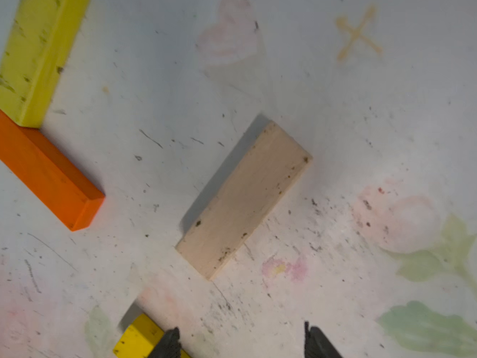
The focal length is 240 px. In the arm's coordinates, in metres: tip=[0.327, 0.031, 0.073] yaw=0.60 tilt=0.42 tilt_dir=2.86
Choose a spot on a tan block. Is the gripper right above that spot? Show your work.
Tan block: pixel (243, 201)
Spot straight below the gripper: (264, 273)
Error right in the image ≈ -0.010 m
Error up in the image ≈ 0.044 m
Image right, in the arm's axes = (cos(yaw), sin(yaw)) = (cos(0.60), sin(0.60)) = (0.825, 0.565)
Image up, in the arm's axes = (-sin(yaw), cos(yaw)) = (-0.565, 0.825)
Move = error right * image right + error up * image up = -0.010 * (0.825, 0.565) + 0.044 * (-0.565, 0.825) = (-0.033, 0.031) m
New position = tip + move = (0.327, 0.031) + (-0.033, 0.031) = (0.294, 0.062) m
Length of the move = sqrt((-0.033)^2 + 0.031^2) = 0.045 m
Lined up (within 0.02 m)? 0.045 >= 0.02, so no
